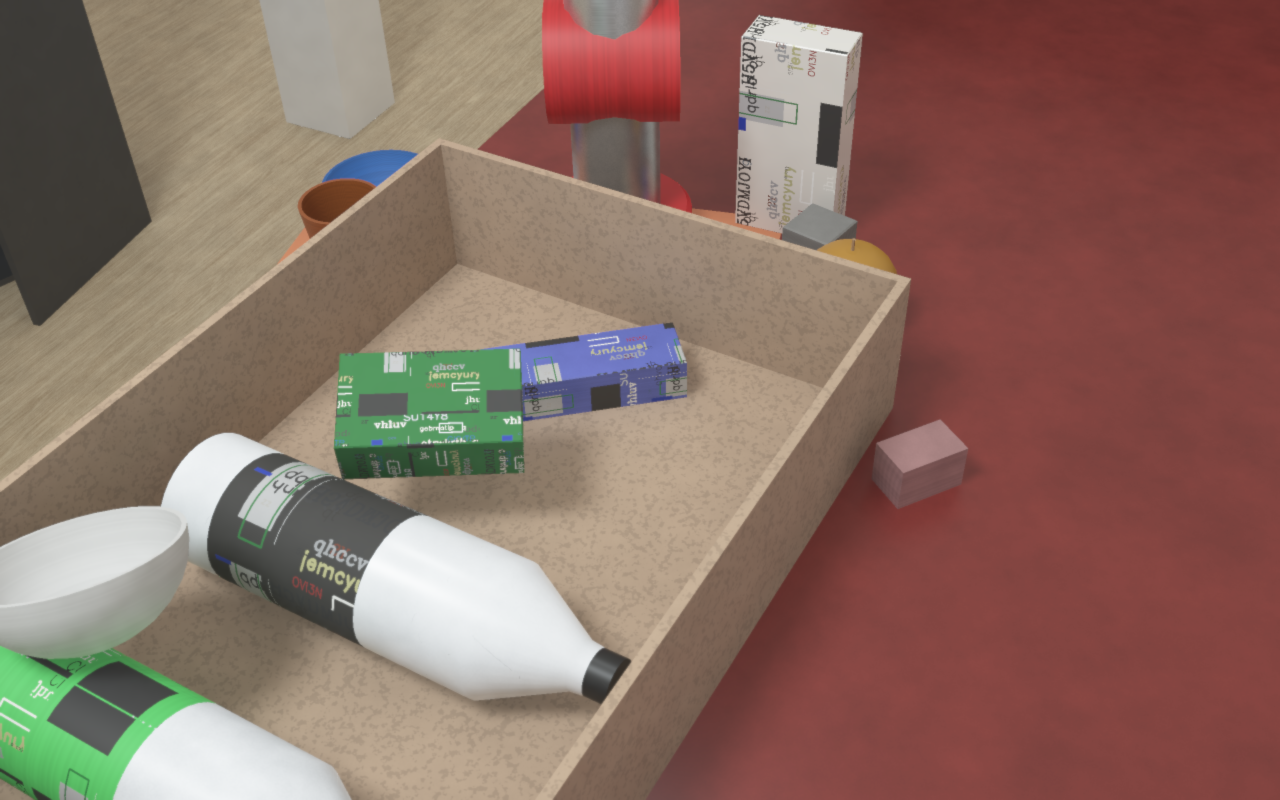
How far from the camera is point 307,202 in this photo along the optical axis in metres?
1.099

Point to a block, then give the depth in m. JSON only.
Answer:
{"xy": [919, 463], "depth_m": 0.911}

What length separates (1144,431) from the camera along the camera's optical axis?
981 mm

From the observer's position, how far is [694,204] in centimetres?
121.4

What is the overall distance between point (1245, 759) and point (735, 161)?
2.310 feet

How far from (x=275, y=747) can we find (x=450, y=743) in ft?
0.400

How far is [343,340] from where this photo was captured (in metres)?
1.039

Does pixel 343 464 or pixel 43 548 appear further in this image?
pixel 343 464

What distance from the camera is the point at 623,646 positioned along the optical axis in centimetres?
84.1

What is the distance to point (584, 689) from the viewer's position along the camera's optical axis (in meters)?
0.761

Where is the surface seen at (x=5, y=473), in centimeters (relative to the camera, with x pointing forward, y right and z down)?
(201.8, -95.3, 11.0)

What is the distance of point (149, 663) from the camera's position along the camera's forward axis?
33.00 inches

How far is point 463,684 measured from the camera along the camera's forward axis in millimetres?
768

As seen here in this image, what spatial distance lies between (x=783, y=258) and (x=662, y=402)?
0.143 m

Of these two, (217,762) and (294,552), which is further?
(294,552)

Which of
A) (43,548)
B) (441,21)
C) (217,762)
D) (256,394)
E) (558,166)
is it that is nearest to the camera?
(217,762)

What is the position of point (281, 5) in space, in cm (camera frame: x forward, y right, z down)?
(257.5, -68.7, -75.6)

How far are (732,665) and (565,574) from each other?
129 millimetres
